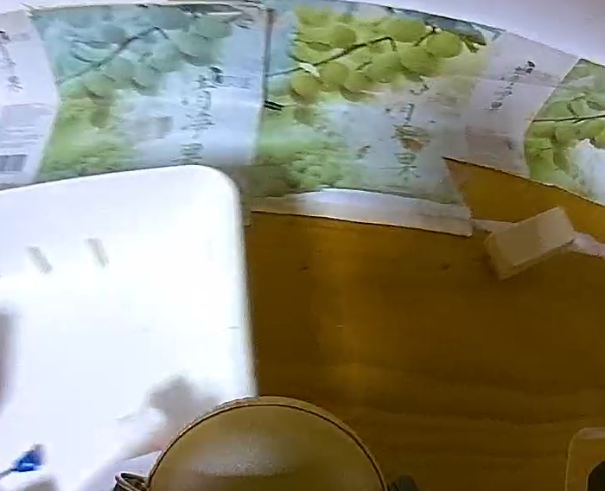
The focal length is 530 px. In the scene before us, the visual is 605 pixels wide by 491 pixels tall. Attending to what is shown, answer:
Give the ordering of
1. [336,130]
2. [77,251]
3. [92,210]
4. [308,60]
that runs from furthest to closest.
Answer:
[336,130]
[308,60]
[77,251]
[92,210]

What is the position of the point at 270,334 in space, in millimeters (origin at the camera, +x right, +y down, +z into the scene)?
(-19, 53, 314)

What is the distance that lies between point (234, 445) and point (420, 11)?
11.83 inches

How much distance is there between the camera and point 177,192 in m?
0.27

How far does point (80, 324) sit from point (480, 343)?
0.831 ft

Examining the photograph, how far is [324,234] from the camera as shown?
352mm

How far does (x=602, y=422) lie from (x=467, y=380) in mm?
113

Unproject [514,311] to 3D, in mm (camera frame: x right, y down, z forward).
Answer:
(146, 40, 344)

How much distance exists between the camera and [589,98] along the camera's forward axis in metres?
0.36

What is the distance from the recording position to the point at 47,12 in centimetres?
30.4

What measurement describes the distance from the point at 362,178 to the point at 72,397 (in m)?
0.24

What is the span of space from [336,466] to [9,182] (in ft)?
1.11

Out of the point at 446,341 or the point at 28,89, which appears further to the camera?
the point at 28,89

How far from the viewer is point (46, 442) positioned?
266mm

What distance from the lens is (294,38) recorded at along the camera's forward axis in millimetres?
343

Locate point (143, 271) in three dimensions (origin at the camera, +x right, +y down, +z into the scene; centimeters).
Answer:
(-9.8, 1.4, 31.9)

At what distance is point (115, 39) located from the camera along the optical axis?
33.5 centimetres

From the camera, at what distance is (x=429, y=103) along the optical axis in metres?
0.39

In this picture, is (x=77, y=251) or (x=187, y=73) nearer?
(x=77, y=251)

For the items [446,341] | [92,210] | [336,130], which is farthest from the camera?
[336,130]

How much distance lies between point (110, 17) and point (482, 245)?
0.973 ft

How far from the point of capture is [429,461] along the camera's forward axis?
0.29m
